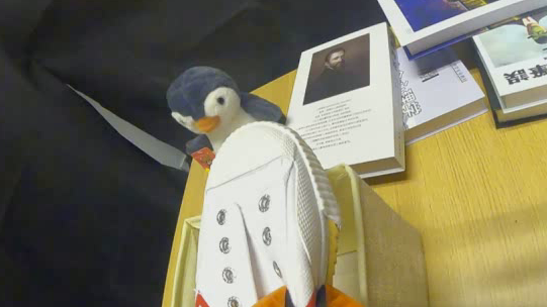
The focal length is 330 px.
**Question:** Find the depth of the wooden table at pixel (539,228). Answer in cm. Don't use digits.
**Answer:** twenty-four centimetres

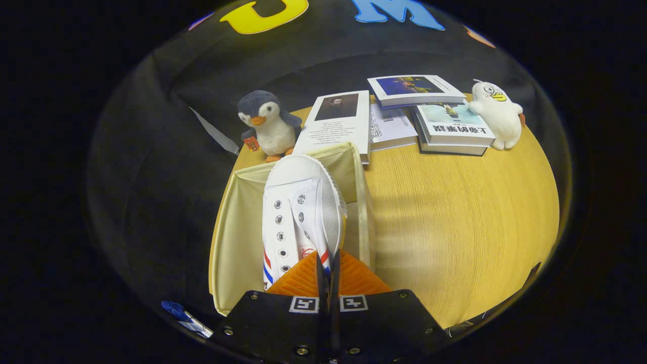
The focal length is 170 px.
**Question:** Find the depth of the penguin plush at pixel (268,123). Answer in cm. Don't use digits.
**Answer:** thirty-six centimetres

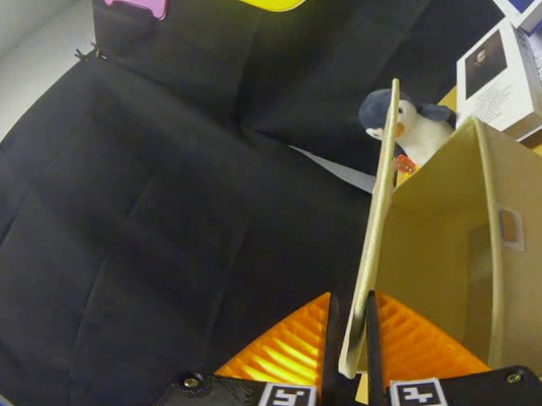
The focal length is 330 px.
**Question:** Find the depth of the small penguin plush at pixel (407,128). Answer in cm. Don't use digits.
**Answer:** fifty-three centimetres

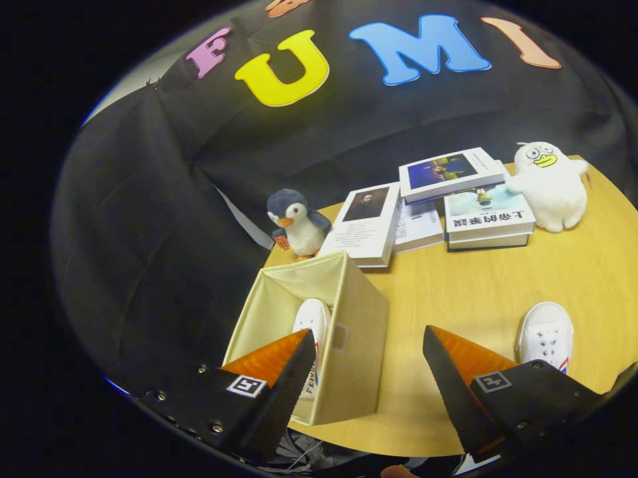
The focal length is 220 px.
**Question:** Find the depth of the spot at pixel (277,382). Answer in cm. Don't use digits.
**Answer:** eight centimetres

